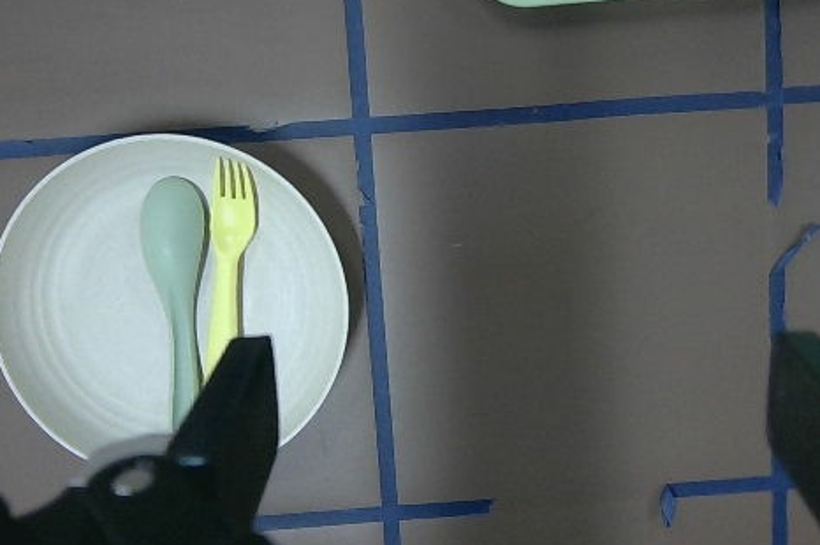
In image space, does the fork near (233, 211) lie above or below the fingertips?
In the image, the fork near (233, 211) is above the fingertips.
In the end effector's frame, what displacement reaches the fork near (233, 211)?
Using the gripper's own axes, the move from the fingertips to the fork near (233, 211) is 148 mm to the left, 56 mm down and 302 mm forward.
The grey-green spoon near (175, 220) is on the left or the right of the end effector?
Aligning the TCP with the grey-green spoon near (175, 220) requires a shift to the left.
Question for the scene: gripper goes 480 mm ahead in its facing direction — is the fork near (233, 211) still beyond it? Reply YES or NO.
NO
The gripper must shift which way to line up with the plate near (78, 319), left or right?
For alignment with the plate near (78, 319), the direction of travel is left.
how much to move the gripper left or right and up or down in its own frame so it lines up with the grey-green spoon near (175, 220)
The sideways and vertical offset from the gripper's axis to the grey-green spoon near (175, 220) is 184 mm to the left and 63 mm down.
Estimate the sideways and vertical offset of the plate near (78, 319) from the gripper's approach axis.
The in-plane displacement from the gripper axis to the plate near (78, 319) amounts to 244 mm to the left and 122 mm down.
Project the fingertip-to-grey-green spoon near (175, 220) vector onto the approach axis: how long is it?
The gripper's remaining advance to be level with the grey-green spoon near (175, 220) is 306 mm.
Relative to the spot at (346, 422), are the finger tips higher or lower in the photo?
The finger tips are higher in the photo.
